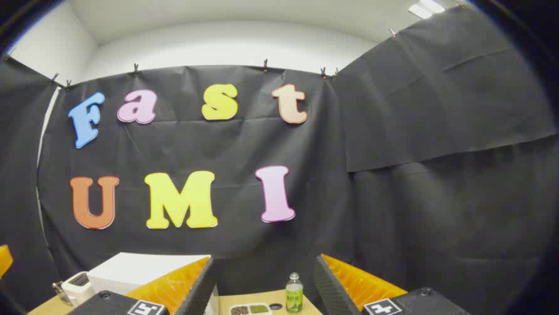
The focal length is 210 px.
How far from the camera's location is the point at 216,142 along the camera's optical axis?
93.8 cm

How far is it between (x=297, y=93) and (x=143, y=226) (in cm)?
116.7

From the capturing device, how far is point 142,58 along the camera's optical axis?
103.4 cm

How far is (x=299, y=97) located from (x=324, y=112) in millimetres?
175

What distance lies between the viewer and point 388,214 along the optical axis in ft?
2.471

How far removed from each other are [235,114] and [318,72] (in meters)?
0.733

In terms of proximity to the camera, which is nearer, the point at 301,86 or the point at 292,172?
the point at 292,172

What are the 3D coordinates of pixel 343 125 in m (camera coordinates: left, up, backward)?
(-0.370, 0.218, -1.109)

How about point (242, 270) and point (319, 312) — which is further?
point (242, 270)

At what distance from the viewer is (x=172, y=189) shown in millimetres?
834

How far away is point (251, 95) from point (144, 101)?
60.1cm

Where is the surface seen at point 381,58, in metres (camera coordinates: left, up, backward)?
(-0.548, 0.606, -0.833)

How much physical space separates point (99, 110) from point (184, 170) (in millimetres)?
685

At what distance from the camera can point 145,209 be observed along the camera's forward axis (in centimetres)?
77.5

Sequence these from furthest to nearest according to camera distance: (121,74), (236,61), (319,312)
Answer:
1. (236,61)
2. (121,74)
3. (319,312)

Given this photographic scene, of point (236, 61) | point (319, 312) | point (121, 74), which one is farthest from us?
point (236, 61)

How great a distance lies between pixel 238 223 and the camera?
859mm

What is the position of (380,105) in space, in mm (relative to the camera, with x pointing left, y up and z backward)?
(-494, 298, -863)

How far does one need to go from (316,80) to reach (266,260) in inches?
48.11

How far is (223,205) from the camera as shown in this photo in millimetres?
871

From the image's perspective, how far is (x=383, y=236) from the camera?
75.0 centimetres

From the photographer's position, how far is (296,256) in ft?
2.888

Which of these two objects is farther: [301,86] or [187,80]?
[301,86]
